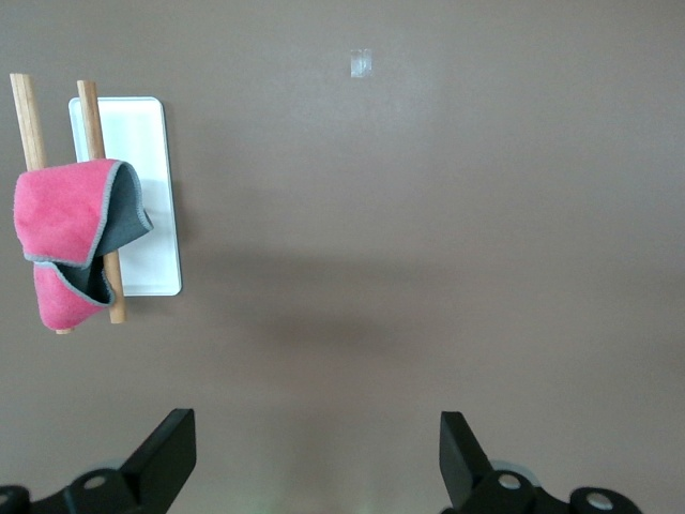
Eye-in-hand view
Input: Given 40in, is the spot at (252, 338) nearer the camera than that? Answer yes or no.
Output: Yes
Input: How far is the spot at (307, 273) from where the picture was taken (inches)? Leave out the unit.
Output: 21.1
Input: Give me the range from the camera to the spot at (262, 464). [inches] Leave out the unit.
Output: 23.5
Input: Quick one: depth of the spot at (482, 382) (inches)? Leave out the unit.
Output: 22.6
